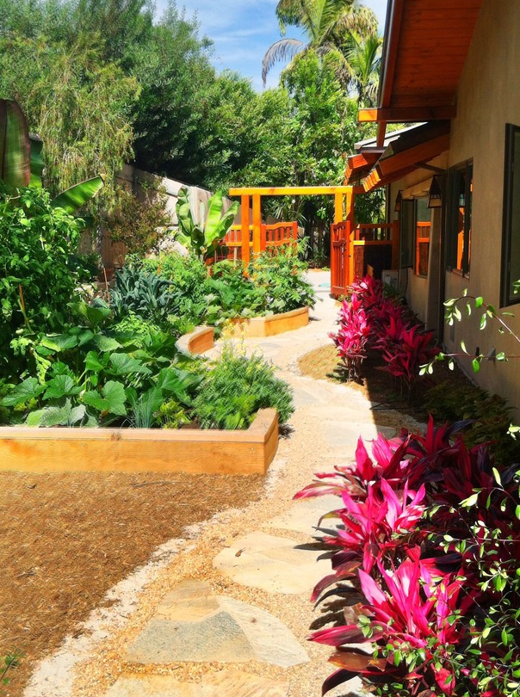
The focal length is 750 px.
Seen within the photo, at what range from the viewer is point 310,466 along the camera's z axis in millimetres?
5880

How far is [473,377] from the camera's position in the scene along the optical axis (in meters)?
7.77

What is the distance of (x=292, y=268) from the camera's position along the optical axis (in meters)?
15.2

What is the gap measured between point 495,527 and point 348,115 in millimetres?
25925

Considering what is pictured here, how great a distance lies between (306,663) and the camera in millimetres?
3282

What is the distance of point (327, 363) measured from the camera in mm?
10042

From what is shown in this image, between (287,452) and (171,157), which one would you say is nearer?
(287,452)

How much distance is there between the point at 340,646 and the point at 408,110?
284 inches

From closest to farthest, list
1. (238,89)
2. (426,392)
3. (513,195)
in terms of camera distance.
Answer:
(513,195), (426,392), (238,89)

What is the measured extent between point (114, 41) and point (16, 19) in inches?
120

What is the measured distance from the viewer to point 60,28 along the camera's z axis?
23234 millimetres

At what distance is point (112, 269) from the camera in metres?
17.5

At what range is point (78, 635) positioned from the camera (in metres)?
3.46

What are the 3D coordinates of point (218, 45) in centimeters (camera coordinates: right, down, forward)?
(-167, -1217, 2985)

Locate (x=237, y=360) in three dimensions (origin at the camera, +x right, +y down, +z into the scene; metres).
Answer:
(-0.21, 0.11, 7.00)

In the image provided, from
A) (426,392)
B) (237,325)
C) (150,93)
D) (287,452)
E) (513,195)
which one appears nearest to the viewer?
(513,195)

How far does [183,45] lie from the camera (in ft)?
82.7

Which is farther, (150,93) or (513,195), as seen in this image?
(150,93)

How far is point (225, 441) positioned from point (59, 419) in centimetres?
131

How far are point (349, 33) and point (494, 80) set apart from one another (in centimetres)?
2771

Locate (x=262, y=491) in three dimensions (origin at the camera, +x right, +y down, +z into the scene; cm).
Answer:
(1, 100, 532)

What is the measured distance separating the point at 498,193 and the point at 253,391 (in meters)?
2.72

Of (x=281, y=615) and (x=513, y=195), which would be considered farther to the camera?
(x=513, y=195)
